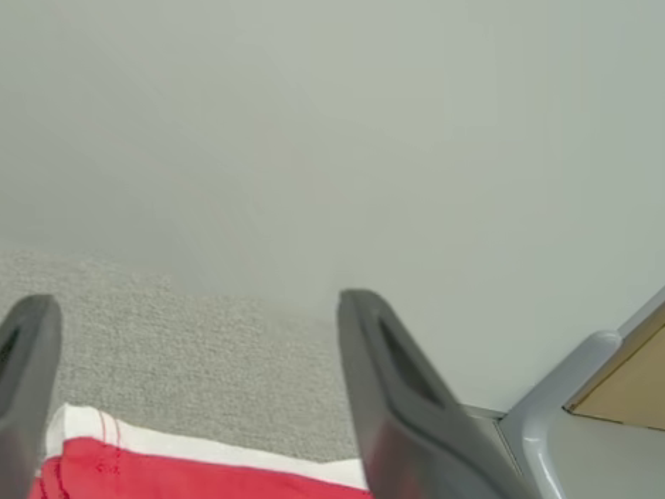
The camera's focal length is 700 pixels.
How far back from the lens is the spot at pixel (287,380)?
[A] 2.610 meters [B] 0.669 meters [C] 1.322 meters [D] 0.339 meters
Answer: [D]
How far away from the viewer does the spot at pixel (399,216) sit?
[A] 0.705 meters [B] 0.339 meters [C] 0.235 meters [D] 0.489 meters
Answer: [A]
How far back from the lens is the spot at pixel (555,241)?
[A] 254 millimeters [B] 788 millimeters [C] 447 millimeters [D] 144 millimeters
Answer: [B]
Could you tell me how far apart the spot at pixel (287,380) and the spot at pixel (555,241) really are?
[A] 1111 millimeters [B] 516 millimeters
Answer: [B]
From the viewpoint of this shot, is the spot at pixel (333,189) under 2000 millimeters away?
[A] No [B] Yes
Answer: [B]
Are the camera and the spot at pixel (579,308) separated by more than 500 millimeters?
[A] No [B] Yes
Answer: [B]
